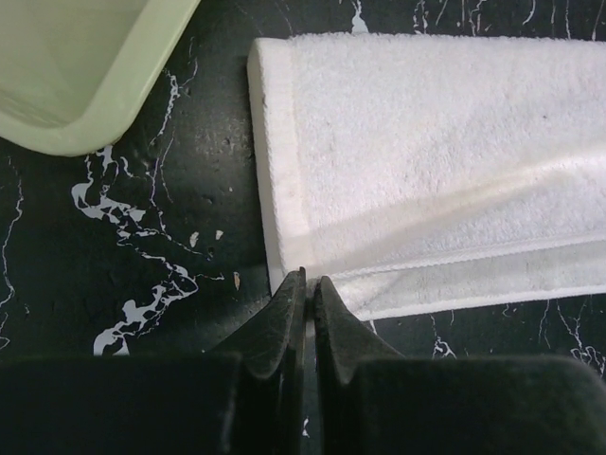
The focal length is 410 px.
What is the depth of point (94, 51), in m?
0.174
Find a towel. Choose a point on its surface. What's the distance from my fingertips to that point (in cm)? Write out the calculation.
Where the fingertips would meet: pixel (310, 283), depth ~ 14.9 cm
Towel: pixel (491, 170), depth ~ 21.3 cm
Ahead = object depth - fingertip depth = 21.3 - 14.9 = 6.4 cm
Right of the fingertips ~ 9.4 cm
Down from the fingertips ~ -5.1 cm
Distance = sqrt(ahead**2 + right**2 + down**2) = sqrt(6.4**2 + 9.4**2 + (-5.1)**2) = 12.5 cm
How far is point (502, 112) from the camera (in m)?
0.213
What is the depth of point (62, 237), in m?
0.178
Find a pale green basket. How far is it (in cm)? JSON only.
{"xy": [43, 66], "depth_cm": 16.9}
